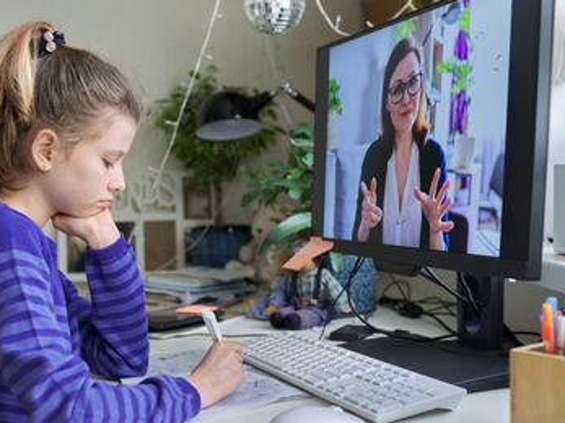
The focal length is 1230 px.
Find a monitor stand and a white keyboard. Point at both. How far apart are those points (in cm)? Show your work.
Monitor stand: pixel (458, 353), depth ~ 170.8 cm
White keyboard: pixel (350, 378), depth ~ 154.1 cm
Offset in the image plane ~ 16.9 cm
Depth offset = 170.8 - 154.1 = 16.7 cm
Total distance = sqrt(offset in the image plane**2 + depth offset**2) = sqrt(16.9**2 + 16.7**2) = 23.8 cm
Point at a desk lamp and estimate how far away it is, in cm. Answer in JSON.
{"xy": [240, 113], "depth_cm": 258.5}
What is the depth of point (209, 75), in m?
3.133
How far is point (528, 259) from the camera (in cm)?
148.8
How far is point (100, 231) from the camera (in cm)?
178.0
